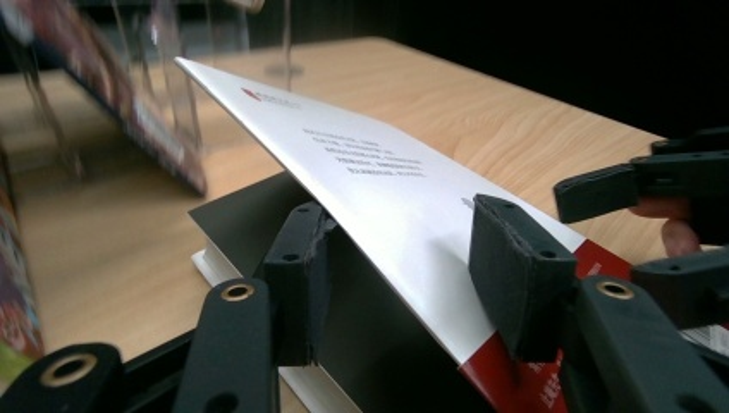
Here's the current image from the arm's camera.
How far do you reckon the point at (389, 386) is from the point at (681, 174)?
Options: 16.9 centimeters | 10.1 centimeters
16.9 centimeters
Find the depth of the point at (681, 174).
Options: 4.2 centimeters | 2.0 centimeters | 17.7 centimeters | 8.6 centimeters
17.7 centimeters
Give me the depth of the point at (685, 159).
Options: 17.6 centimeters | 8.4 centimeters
17.6 centimeters
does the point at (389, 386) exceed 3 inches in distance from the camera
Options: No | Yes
Yes
